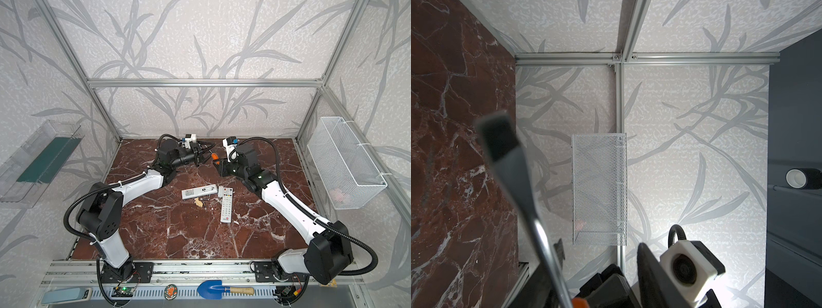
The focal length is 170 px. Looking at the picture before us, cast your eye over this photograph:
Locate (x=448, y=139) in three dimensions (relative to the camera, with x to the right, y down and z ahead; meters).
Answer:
(-0.314, -0.025, 0.293)

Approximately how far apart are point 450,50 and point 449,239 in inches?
13.18

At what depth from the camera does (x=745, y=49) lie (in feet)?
2.165

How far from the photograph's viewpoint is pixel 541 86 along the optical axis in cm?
63.1

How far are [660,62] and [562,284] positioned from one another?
2.370ft

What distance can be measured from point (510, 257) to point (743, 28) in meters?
0.959

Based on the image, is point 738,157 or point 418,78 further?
point 738,157

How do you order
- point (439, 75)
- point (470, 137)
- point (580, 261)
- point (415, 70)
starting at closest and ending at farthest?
point (415, 70)
point (439, 75)
point (470, 137)
point (580, 261)

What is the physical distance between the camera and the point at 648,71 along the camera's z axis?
0.672 metres

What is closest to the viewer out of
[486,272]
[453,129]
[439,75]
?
[439,75]

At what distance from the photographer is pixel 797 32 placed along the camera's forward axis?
0.580 m

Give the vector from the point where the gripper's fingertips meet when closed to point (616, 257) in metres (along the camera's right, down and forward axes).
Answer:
(0.006, 0.333, 0.596)

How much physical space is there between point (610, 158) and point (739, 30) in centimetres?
53.7

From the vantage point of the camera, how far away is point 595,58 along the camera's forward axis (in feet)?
2.051

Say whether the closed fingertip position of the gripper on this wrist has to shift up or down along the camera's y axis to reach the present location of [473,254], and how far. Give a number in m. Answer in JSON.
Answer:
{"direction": "down", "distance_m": 0.160}

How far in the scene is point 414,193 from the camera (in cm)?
23.3

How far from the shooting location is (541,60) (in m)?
0.605

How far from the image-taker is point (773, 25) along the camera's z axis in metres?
0.543

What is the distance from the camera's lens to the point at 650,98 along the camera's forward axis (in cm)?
67.8

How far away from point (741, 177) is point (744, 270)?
0.344 m

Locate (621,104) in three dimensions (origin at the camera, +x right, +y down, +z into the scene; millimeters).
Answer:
(13, -171, 638)

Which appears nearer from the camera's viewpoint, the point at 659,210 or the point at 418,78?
the point at 418,78

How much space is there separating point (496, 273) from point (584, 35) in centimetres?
69.4

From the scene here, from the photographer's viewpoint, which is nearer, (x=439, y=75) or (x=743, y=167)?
(x=439, y=75)

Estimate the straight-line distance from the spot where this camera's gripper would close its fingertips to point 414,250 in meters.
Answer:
0.340

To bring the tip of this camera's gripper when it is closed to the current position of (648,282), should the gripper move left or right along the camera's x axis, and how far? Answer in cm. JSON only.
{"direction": "right", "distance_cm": 2.3}

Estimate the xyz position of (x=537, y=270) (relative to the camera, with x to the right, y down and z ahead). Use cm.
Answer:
(-3.3, 4.5, 6.9)
